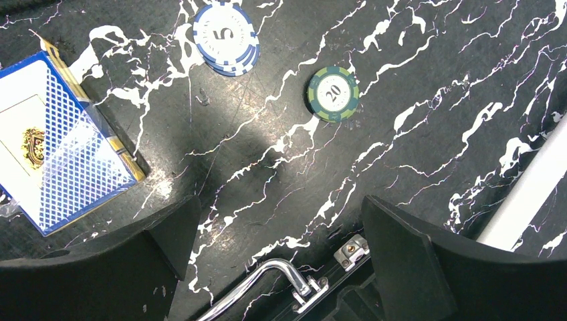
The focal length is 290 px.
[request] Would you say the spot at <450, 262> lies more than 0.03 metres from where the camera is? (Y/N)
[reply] Y
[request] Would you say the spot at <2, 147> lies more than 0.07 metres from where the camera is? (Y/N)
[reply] Y
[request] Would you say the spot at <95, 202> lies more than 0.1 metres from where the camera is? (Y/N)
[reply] Y
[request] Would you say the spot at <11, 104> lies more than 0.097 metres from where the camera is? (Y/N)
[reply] Y
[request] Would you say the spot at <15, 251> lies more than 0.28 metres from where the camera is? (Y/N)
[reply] N
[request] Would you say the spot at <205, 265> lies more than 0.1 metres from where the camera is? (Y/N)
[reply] Y
